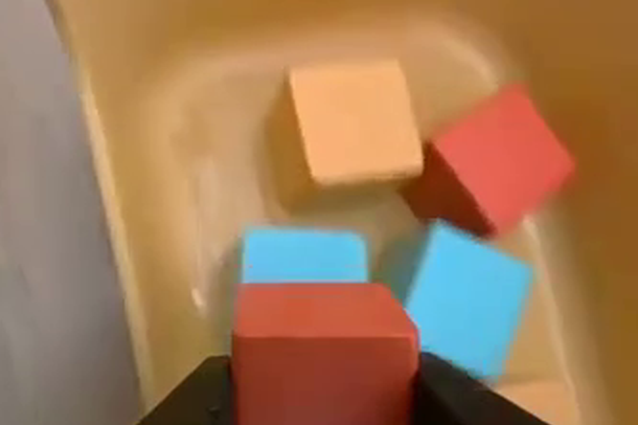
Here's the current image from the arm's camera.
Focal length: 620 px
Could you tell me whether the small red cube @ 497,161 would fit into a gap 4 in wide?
Yep
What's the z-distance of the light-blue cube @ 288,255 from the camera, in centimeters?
14.1 cm
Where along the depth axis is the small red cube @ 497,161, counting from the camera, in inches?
6.1 in
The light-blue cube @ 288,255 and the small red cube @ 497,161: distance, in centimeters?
5.9 cm
